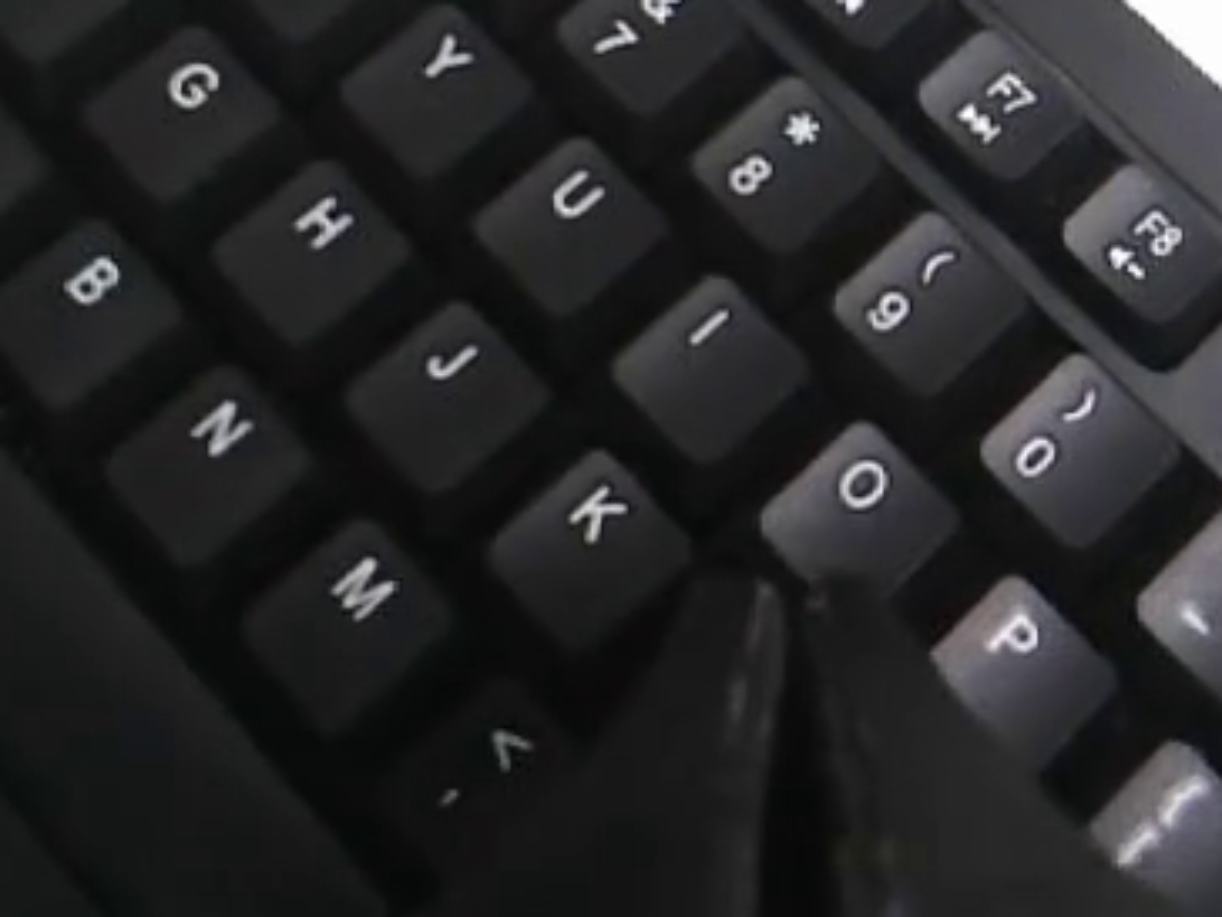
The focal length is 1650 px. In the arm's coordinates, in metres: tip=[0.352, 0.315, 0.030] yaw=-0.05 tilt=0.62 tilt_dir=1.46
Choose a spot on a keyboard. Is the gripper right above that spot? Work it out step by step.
Keyboard: at (387, 142)
Spot straight below the gripper: (764, 781)
Offset right in the picture ≈ -0.036 m
Offset up in the picture ≈ 0.057 m
Picture right, in the arm's axes = (cos(yaw), sin(yaw)) = (cos(-0.05), sin(-0.05)) = (0.999, -0.050)
Picture up, in the arm's axes = (-sin(yaw), cos(yaw)) = (0.050, 0.999)
Move = offset right × picture right + offset up × picture up = -0.036 × (0.999, -0.050) + 0.057 × (0.050, 0.999) = (-0.033, 0.059) m
Target = tip + move = (0.352, 0.315) + (-0.033, 0.059) = (0.319, 0.374) m
Length of the move = √((-0.033)² + 0.059²) = 0.068 m
Lined up (within 0.02 m)? 0.068 ≥ 0.02, so no
